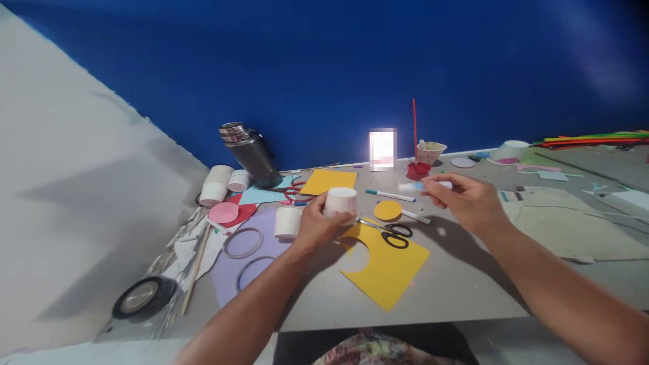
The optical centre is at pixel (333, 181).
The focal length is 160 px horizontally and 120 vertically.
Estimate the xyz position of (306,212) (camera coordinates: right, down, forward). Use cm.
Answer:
(-4.7, 7.1, 27.7)

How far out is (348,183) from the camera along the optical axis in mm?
491

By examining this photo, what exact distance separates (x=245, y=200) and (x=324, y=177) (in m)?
0.253

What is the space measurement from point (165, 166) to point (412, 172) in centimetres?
67.2

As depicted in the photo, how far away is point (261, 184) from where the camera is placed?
513 millimetres

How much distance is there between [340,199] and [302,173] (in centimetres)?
32.3

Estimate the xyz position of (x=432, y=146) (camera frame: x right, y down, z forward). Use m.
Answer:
(0.308, -0.147, 0.500)

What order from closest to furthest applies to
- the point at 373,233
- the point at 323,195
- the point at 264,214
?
1. the point at 323,195
2. the point at 373,233
3. the point at 264,214

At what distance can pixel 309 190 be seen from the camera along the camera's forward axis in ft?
1.522

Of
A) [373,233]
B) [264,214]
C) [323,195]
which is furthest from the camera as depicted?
[264,214]

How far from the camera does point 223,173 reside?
1.671 feet

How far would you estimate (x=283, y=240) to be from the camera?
13.94 inches

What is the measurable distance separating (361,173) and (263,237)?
36.5 centimetres

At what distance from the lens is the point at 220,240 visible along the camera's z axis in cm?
37.0

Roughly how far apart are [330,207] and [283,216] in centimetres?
13.8

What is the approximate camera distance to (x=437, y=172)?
19.39 inches

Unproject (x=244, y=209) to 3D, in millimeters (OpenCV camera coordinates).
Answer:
(-246, 103, 440)

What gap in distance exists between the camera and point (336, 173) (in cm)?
54.0

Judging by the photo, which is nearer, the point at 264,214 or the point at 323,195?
the point at 323,195

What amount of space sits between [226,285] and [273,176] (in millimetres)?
346

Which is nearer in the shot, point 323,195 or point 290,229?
point 323,195

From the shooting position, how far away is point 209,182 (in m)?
0.478
